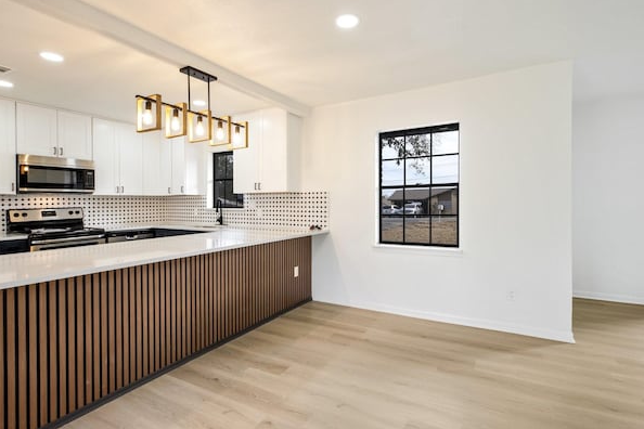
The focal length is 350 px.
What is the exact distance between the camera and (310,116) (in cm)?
440

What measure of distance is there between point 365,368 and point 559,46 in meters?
2.90

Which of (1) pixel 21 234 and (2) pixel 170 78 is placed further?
(1) pixel 21 234

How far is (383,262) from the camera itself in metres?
3.99

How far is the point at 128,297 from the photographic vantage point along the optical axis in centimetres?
233

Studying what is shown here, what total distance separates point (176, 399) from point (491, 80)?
145 inches

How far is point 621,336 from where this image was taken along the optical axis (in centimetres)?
320

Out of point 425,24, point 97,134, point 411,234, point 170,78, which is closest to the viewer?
point 425,24

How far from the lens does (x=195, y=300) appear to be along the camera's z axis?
2.82 m

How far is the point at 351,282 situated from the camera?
13.8 ft

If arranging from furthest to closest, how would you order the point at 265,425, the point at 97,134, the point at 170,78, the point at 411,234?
the point at 97,134 > the point at 411,234 > the point at 170,78 > the point at 265,425

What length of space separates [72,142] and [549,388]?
18.2 ft

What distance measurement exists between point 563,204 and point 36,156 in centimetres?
558

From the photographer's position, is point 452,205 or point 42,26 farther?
point 452,205

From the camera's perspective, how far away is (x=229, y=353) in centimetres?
290

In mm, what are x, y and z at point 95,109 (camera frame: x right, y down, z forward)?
(-2837, -1315, 4418)

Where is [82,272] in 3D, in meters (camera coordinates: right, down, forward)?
(-1.30, 0.31, 1.92)

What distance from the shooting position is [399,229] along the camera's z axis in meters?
3.98

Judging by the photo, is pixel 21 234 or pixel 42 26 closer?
pixel 42 26

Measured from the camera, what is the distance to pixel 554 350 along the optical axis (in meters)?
2.91

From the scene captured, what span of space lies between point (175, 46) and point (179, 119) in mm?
539

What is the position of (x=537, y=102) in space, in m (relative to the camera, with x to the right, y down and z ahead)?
(1.93, -1.01, 3.14)

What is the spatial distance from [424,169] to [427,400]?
2334 millimetres
